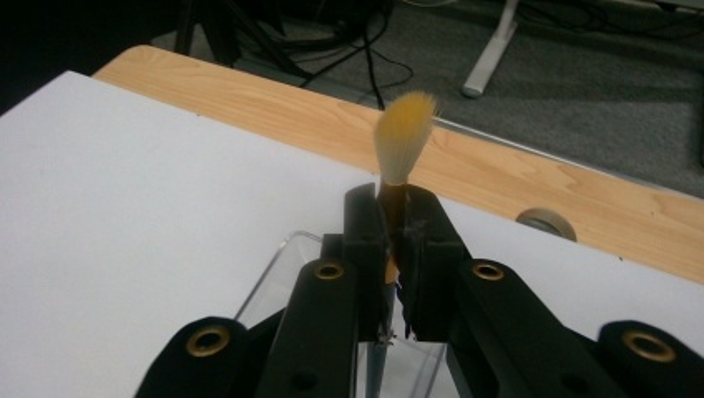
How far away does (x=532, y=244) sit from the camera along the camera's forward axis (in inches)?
10.93

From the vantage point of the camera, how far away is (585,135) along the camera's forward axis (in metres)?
1.175

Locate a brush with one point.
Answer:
(402, 136)

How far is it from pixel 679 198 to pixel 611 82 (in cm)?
126.6

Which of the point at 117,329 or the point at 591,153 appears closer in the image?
the point at 117,329

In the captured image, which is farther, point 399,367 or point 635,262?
point 635,262

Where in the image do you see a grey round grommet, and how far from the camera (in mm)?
(542,224), 307 mm

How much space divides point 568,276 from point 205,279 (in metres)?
0.269

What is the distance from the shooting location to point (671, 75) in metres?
1.319

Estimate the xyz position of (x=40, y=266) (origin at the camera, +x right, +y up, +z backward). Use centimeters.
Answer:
(-24.5, -5.3, -28.3)

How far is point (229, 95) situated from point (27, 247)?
0.794 ft

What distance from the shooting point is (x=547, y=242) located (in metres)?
0.278

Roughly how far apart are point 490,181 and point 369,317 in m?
0.291

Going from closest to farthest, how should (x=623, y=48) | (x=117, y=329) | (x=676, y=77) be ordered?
(x=117, y=329), (x=676, y=77), (x=623, y=48)

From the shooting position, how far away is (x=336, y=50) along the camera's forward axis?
4.913 feet

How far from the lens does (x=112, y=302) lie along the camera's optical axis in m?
0.264

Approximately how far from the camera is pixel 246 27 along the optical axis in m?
1.303

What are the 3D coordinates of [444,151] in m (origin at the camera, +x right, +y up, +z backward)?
(0.093, 0.047, -0.362)

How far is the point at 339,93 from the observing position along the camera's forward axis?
4.418ft
